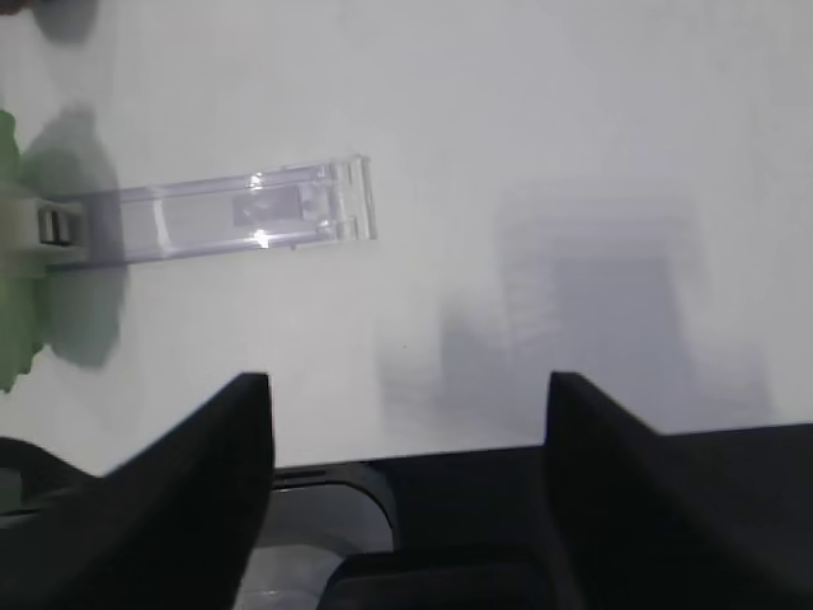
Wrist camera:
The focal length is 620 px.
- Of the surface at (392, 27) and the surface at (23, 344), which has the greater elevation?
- The surface at (23, 344)
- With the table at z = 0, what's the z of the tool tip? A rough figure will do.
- Approx. 156 mm
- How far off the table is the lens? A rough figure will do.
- Approx. 279 mm
